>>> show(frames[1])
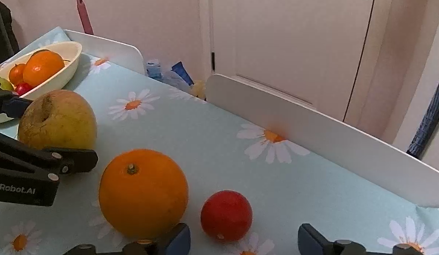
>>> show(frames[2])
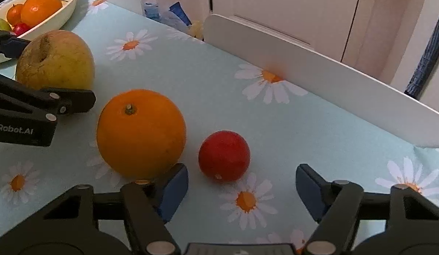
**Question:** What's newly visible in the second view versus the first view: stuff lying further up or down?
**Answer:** down

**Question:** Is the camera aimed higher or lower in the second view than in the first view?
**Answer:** lower

